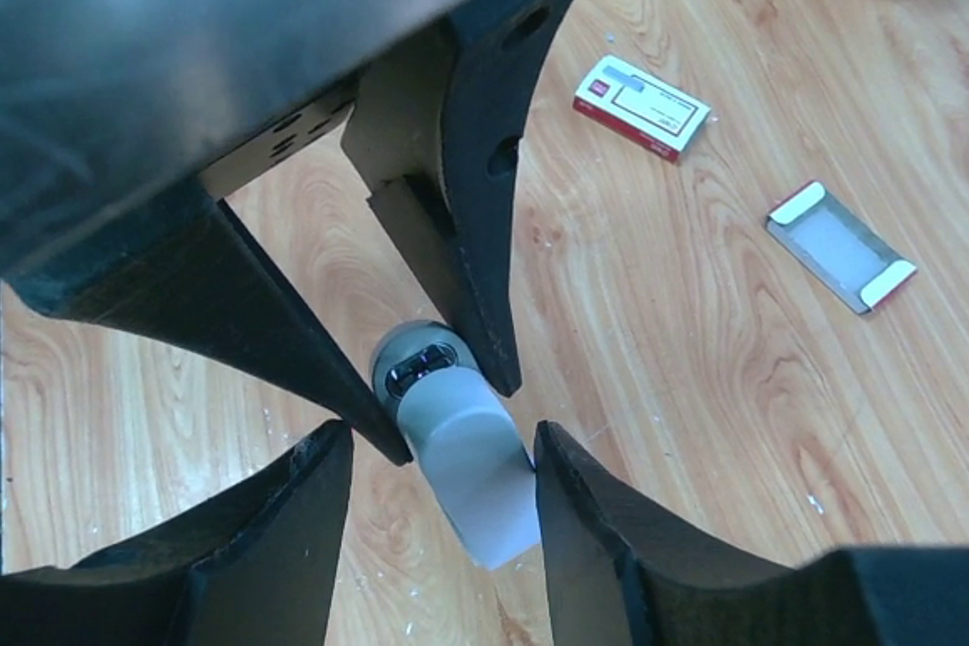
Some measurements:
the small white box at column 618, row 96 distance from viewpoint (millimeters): 366
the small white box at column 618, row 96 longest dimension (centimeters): 6.9
